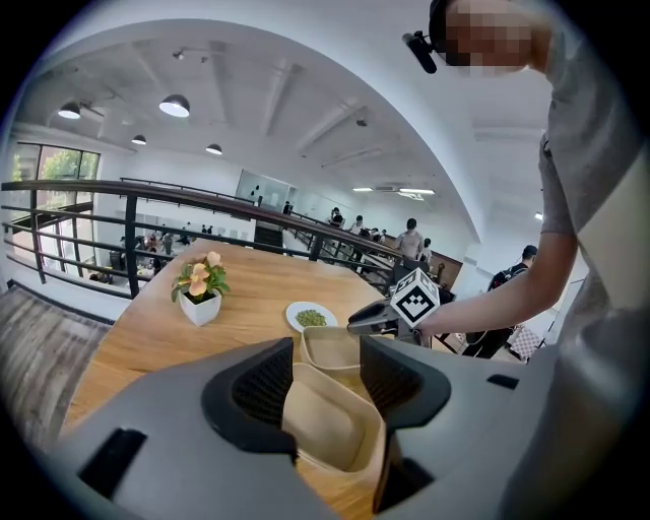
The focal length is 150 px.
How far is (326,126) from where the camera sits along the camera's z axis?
316.8 cm

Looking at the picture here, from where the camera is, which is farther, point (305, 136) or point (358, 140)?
point (305, 136)

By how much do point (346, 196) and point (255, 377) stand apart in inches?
246.20

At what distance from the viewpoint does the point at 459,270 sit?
3542mm

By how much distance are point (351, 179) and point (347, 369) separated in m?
6.396

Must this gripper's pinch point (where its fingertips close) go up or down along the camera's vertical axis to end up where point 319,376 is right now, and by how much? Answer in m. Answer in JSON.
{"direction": "down", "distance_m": 0.142}

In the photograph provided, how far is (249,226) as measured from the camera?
4.504 m

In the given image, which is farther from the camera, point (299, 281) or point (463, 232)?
point (463, 232)

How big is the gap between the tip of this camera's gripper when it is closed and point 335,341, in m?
0.308

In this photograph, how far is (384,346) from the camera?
88 millimetres

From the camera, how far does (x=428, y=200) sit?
4306 mm

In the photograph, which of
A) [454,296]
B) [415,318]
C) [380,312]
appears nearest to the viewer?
[415,318]

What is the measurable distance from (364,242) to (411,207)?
4.579 meters

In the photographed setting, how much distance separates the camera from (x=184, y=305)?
0.804 ft

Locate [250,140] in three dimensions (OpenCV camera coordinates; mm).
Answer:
(-2497, -4081, 4124)

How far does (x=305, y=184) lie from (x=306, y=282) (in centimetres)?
574.3

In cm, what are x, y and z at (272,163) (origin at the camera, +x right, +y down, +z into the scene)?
(-187.7, -358.4, 491.4)

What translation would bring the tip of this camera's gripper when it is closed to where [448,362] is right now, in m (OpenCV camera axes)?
(0.055, -0.002, -0.054)

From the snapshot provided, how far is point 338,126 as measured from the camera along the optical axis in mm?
3125

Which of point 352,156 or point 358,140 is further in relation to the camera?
point 352,156

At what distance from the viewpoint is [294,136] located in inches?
161.45

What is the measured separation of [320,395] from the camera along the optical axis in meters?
0.216

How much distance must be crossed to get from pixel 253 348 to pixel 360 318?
30.4cm

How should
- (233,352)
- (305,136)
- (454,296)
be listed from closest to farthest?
(233,352) → (454,296) → (305,136)

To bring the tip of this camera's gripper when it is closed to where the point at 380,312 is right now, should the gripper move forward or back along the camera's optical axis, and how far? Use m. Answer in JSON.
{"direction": "forward", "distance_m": 0.208}

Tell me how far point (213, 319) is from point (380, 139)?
449.0 centimetres

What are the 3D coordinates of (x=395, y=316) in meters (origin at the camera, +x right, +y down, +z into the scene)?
(0.137, 0.107, 0.269)
